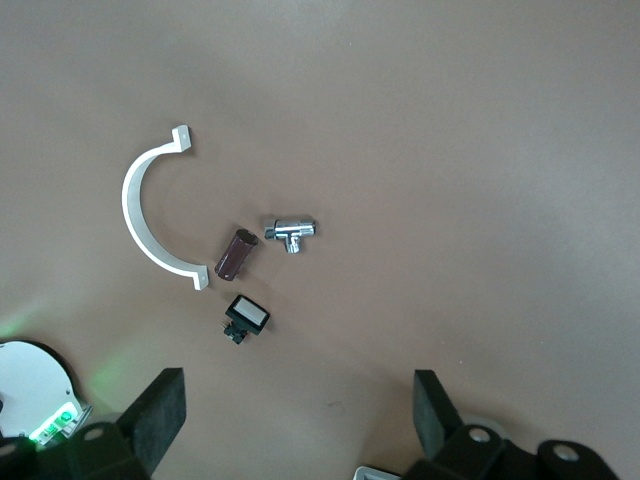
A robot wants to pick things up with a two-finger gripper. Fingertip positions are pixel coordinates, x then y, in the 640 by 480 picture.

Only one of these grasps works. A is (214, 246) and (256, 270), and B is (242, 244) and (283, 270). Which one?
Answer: A

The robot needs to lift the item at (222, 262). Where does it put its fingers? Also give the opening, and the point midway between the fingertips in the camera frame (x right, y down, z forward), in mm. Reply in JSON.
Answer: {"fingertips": [[223, 242], [255, 264]], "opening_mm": 47, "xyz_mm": [-104, 11, 480]}

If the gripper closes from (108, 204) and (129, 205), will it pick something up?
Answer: No

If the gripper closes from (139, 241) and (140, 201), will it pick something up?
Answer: No

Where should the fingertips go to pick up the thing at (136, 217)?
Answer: [[120, 220], [159, 223]]

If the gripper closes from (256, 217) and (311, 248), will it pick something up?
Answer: Yes

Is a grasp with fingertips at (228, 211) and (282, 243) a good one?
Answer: No

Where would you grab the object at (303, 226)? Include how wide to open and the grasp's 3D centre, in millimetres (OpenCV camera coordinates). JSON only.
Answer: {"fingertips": [[288, 211], [293, 256]], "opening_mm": 56, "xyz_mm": [-38, -12, 460]}

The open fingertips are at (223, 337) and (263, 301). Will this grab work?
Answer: Yes

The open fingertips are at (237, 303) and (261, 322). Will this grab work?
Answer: No

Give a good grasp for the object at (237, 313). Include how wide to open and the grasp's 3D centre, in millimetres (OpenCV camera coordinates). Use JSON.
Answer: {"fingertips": [[223, 293], [271, 335]], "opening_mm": 84, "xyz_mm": [-99, 92, 507]}

